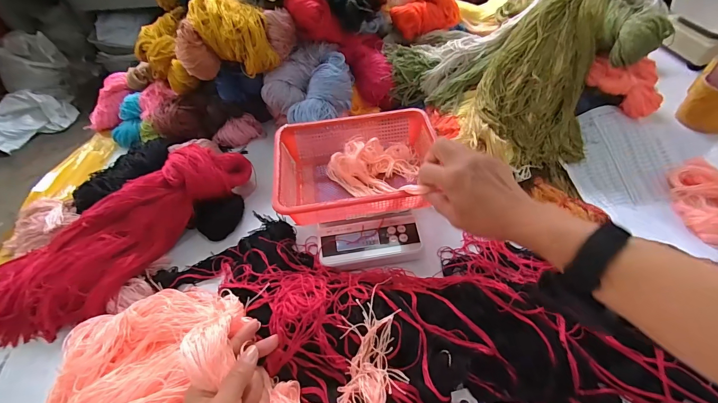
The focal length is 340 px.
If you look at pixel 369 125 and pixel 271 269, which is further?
pixel 369 125

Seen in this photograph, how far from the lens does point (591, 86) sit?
1.917 ft

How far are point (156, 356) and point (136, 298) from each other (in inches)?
4.55

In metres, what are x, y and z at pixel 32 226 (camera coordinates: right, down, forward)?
(-0.544, 0.042, 0.558)

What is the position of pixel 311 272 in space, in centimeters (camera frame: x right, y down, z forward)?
(-6.4, 9.6, 45.5)

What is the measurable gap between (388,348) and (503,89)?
0.448 metres

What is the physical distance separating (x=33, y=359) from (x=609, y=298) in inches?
26.48

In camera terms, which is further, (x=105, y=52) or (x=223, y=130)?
(x=105, y=52)

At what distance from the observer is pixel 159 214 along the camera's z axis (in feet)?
1.667

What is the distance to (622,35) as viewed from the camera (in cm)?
52.0

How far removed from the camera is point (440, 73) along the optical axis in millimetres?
655

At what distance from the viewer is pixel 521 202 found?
12.95 inches

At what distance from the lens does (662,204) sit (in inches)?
20.87

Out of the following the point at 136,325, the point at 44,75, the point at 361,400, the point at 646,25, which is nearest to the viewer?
the point at 361,400

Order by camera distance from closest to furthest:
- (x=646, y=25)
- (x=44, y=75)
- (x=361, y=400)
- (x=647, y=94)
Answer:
1. (x=361, y=400)
2. (x=646, y=25)
3. (x=647, y=94)
4. (x=44, y=75)

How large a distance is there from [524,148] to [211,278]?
1.754 ft

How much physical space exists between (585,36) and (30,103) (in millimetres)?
2624

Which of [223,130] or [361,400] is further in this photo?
[223,130]

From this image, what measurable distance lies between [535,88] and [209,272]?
58.8 centimetres

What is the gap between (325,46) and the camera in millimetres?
659

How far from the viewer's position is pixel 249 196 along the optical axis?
595mm

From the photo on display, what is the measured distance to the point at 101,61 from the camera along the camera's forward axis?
222.2 cm

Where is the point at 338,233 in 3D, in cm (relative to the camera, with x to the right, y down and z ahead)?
(-3.1, 4.8, 49.9)
